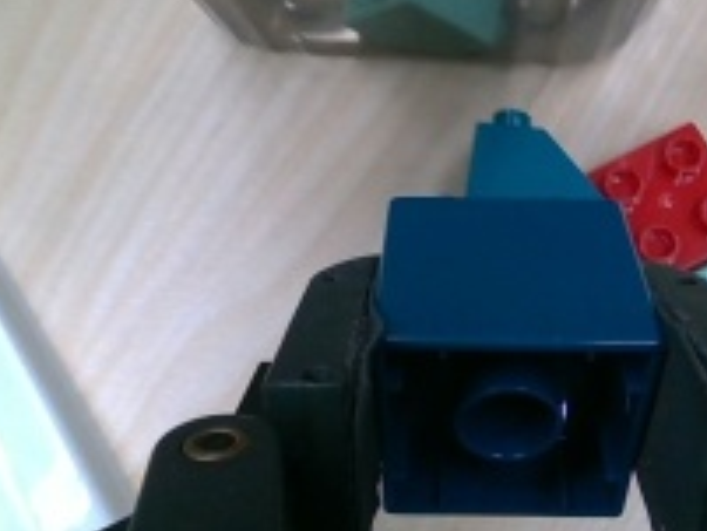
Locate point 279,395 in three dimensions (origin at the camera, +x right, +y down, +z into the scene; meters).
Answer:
(-0.007, 0.013, 0.077)

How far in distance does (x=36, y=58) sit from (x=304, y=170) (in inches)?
3.61

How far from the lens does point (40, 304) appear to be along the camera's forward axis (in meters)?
0.220

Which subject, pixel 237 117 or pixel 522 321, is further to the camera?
pixel 237 117

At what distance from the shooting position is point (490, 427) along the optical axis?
0.097 metres

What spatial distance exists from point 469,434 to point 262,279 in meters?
0.121

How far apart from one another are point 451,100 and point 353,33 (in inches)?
1.26

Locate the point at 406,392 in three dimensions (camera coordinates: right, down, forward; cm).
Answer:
(0.7, 1.6, 9.7)

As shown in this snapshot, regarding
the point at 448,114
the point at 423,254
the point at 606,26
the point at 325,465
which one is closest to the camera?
the point at 325,465

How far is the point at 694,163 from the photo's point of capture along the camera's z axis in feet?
0.568

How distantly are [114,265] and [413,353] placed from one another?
0.143 metres

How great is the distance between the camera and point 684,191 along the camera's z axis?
174 mm

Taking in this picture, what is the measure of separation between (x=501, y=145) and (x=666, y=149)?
1.56 inches

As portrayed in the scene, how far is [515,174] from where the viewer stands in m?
0.170

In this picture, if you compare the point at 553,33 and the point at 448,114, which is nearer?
the point at 553,33

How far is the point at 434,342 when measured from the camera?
0.291 feet

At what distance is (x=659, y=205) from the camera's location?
0.174 m

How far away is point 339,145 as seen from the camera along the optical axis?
214 millimetres

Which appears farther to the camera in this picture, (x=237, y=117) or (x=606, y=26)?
(x=237, y=117)

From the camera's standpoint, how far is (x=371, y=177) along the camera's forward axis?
0.210m

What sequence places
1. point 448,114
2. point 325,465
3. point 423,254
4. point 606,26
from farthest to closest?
point 448,114, point 606,26, point 423,254, point 325,465

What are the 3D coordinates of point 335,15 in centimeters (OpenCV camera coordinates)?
(-0.4, -6.4, 19.8)

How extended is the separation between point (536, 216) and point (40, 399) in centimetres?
14.5
